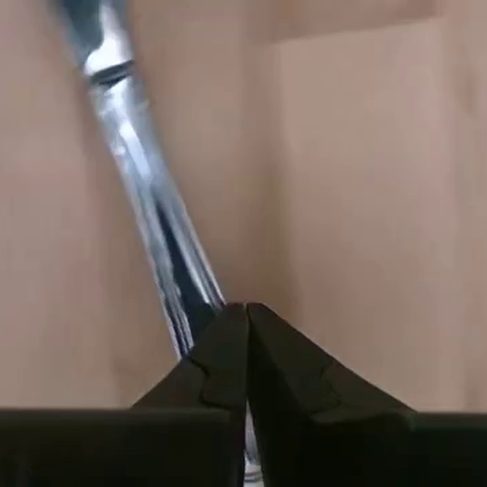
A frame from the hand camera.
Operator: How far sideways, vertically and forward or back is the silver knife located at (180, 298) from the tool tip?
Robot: 1.8 centimetres left, 0.3 centimetres up, 0.6 centimetres forward
